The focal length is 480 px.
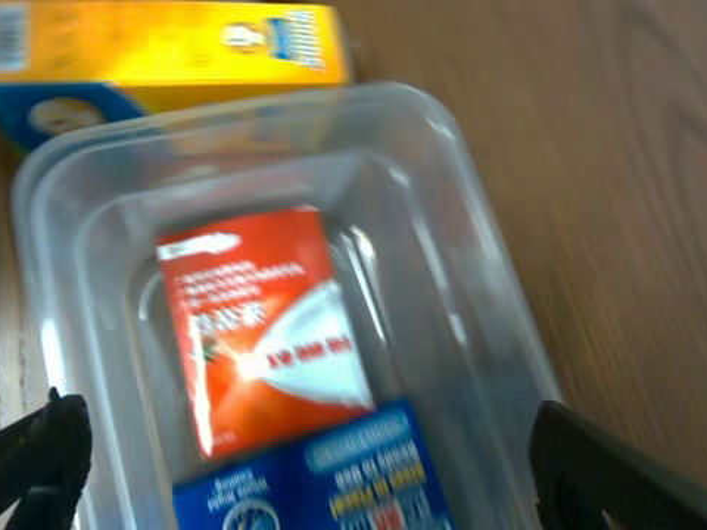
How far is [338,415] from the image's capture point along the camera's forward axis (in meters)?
0.183

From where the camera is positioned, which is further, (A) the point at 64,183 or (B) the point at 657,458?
(B) the point at 657,458

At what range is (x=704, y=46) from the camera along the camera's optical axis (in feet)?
1.177

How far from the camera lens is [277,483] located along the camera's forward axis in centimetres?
17.1

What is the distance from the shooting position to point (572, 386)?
0.262 m

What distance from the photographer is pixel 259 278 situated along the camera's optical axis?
0.593 ft

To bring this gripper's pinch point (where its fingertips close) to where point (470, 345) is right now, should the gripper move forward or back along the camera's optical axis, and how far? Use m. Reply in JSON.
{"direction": "forward", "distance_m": 0.076}

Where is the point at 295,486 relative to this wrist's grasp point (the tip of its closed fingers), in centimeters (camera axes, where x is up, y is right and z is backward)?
(-4.7, -1.2, -7.9)

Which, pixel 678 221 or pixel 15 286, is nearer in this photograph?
pixel 15 286

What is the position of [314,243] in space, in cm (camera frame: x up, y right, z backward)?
(0.9, -1.6, -19.1)

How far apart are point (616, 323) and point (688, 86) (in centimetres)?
18.5

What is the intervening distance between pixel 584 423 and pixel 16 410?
0.205 meters

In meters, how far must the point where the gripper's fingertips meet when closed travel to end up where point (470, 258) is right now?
0.086

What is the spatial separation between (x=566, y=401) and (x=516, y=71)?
197mm

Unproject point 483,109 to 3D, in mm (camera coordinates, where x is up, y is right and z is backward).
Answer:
(92, 76, -291)

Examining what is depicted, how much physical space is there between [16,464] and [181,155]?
96mm

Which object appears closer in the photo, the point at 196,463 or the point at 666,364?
the point at 196,463

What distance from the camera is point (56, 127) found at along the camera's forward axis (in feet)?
0.596

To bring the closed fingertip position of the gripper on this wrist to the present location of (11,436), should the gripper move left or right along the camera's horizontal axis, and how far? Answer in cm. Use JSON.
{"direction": "left", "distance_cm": 4.3}

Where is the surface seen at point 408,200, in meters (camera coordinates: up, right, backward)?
(0.023, 0.019, -0.175)

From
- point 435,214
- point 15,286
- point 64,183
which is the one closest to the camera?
point 64,183

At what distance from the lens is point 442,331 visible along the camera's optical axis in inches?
7.25

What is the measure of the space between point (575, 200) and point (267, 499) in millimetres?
237

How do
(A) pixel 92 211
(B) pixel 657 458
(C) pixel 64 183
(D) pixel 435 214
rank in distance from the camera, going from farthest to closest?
(B) pixel 657 458
(D) pixel 435 214
(A) pixel 92 211
(C) pixel 64 183

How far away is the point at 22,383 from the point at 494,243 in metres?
0.192

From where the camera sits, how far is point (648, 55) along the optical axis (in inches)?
13.43

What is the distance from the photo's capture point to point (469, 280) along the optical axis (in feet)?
0.528
